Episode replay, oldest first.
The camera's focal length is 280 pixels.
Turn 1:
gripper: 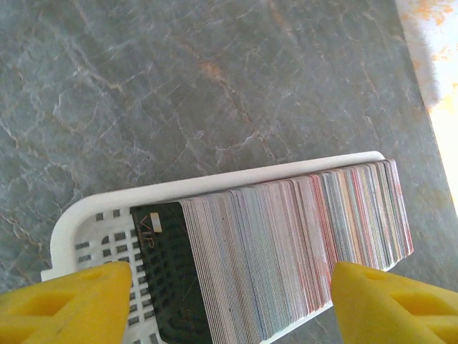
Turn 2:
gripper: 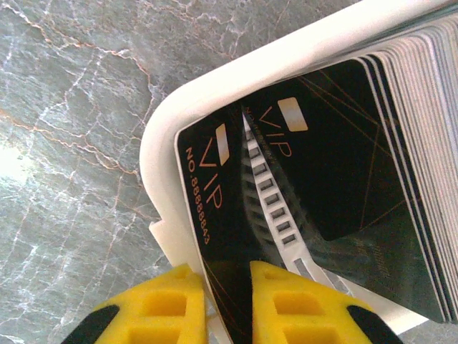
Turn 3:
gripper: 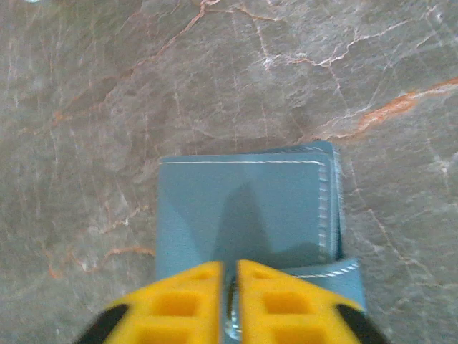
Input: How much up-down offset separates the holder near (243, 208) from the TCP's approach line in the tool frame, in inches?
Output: Up by 0.6 in
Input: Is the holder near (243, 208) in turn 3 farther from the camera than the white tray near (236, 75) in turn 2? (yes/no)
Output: Yes
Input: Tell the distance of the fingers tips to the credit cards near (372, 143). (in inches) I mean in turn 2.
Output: 2.3 in
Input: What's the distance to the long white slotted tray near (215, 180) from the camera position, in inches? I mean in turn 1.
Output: 6.3 in
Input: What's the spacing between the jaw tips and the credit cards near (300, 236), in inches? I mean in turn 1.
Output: 3.6 in
